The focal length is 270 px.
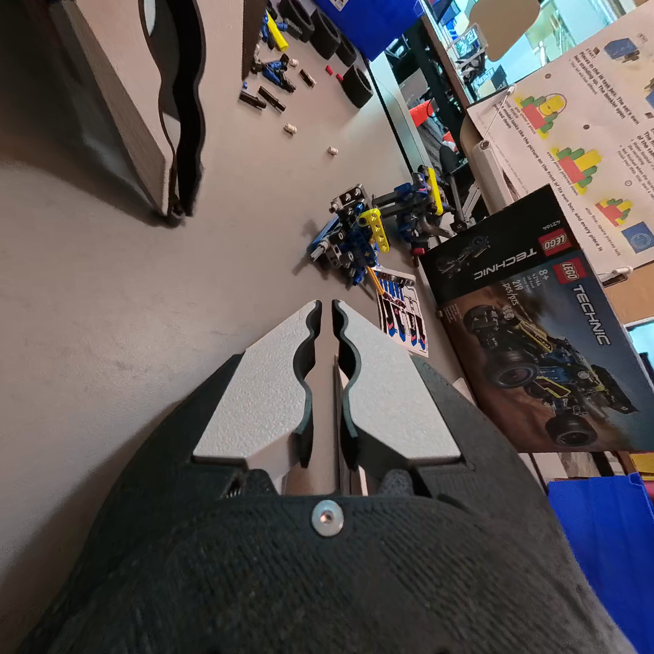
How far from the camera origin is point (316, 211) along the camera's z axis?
22.9 cm

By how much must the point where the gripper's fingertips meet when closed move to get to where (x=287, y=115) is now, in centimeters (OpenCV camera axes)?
(-3.5, -17.7, 9.6)

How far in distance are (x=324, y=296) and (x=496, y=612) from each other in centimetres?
17.4

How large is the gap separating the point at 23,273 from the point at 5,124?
61 millimetres

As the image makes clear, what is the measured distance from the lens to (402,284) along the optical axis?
0.237 metres

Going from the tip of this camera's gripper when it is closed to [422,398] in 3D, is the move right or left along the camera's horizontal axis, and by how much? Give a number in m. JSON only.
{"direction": "right", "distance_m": 0.027}

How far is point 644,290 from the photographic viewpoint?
1.038 ft

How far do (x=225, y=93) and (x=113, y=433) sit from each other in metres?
0.145

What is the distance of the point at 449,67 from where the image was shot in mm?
1448

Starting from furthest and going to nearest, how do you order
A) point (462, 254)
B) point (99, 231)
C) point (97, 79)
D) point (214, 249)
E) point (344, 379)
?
point (462, 254), point (344, 379), point (214, 249), point (99, 231), point (97, 79)

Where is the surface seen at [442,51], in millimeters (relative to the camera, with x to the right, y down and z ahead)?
(619, -1473, 1469)

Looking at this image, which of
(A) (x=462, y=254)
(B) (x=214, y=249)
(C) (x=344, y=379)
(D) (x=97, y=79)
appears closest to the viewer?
(D) (x=97, y=79)

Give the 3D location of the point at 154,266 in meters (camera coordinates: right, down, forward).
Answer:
(-0.078, -0.027, 0.124)

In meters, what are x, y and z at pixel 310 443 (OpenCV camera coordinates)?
(-0.008, 0.057, 0.135)

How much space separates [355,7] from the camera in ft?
1.389

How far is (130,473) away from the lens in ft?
0.197

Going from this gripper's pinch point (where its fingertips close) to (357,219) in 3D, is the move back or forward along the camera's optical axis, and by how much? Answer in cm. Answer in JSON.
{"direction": "forward", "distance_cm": 4.2}

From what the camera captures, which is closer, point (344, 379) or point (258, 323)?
point (258, 323)

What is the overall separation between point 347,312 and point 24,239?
0.120 m

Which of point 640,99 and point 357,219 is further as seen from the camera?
point 640,99

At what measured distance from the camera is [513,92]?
0.365m

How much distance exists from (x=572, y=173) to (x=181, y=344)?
47.2 cm

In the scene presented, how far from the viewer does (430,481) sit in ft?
0.195

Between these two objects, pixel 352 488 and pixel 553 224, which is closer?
pixel 352 488

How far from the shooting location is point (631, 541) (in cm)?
28.0

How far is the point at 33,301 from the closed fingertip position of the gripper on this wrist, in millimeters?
116

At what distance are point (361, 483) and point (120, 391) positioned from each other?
130 millimetres
